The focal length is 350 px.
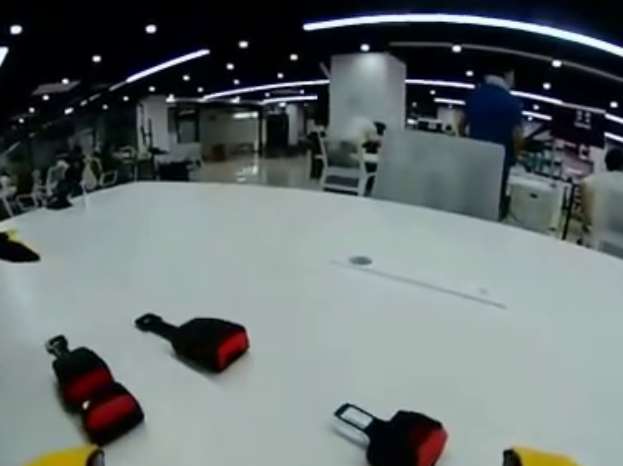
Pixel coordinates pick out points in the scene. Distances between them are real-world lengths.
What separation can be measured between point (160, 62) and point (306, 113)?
282.0 centimetres

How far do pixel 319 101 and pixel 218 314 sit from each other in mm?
6199

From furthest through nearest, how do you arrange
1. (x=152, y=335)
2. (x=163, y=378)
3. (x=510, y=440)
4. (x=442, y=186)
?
(x=442, y=186), (x=152, y=335), (x=163, y=378), (x=510, y=440)

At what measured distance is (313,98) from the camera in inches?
240.74

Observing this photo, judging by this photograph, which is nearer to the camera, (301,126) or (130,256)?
(130,256)

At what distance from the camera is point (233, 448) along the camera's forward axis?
0.215 m

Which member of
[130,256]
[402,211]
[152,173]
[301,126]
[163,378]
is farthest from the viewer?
[301,126]

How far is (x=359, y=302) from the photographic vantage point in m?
0.453

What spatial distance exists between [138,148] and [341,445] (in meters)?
6.683

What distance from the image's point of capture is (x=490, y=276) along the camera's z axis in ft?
1.859

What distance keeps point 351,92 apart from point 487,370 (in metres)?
5.776

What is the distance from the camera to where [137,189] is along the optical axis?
4.944 feet

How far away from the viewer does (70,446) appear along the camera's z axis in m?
0.189

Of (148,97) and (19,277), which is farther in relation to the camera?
(148,97)

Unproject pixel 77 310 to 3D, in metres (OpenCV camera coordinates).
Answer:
(-0.327, 0.095, 0.403)

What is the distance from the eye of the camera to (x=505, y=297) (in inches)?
18.92

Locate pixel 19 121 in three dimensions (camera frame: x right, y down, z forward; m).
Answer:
(-5.177, -2.395, 4.546)

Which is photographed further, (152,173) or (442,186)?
(152,173)

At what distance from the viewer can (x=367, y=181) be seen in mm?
3119

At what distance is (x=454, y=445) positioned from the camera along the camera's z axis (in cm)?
22.0

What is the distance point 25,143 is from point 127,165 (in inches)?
86.15

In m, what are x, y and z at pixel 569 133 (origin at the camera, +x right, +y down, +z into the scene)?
(2.597, -1.161, 2.781)

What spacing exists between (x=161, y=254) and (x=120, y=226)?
12.64 inches
